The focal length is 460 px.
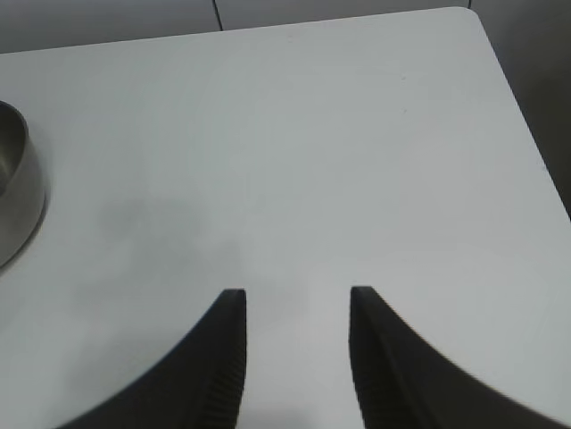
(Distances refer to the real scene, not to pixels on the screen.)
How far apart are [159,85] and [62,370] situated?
31.5 cm

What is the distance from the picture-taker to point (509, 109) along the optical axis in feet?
1.46

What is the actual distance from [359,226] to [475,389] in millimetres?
297

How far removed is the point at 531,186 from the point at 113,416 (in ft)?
1.29

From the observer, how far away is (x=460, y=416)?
0.211ft

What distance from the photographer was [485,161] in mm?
404

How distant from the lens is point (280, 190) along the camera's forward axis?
39.9 cm

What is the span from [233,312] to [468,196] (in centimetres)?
32.3

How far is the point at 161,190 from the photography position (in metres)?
0.41

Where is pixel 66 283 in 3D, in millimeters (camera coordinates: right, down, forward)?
(-170, 61, 353)

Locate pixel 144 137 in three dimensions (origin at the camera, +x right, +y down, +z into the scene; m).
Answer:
(-0.143, -0.067, 0.456)

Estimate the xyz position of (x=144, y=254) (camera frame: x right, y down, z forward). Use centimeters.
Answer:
(-11.5, 4.0, 36.6)

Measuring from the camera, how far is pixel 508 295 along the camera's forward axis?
1.059 feet

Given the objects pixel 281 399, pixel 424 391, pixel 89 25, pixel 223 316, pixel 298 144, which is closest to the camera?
pixel 424 391

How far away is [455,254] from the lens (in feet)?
1.14

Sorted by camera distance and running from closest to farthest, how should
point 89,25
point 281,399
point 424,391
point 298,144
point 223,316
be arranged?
point 424,391 → point 223,316 → point 281,399 → point 298,144 → point 89,25

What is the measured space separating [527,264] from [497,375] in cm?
9.1

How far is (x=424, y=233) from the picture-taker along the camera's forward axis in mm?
360

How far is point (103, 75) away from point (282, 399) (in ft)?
1.37

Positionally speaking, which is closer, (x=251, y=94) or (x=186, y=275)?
(x=186, y=275)

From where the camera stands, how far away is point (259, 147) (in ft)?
1.43

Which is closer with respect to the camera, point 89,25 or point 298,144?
point 298,144
